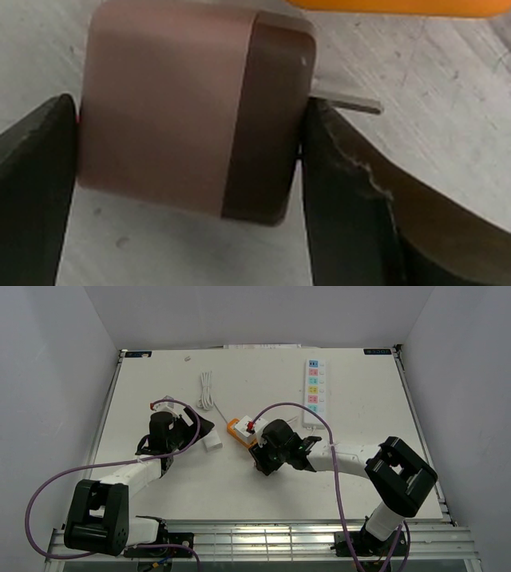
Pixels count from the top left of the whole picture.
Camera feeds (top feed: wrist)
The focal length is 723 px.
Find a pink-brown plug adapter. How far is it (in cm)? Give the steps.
Pixel: (192, 110)
Opposite edges: (176, 204), (209, 4)
Size in the image = √((209 - 176)² + (204 - 4)²) = 203 px
Physical size ≈ 4.1 cm
Distance from the camera = focal length · physical size / size in the image = 723 · 4.1 / 203 = 14.6 cm
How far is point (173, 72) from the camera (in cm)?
13.8
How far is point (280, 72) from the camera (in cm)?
13.6
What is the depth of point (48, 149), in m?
0.121
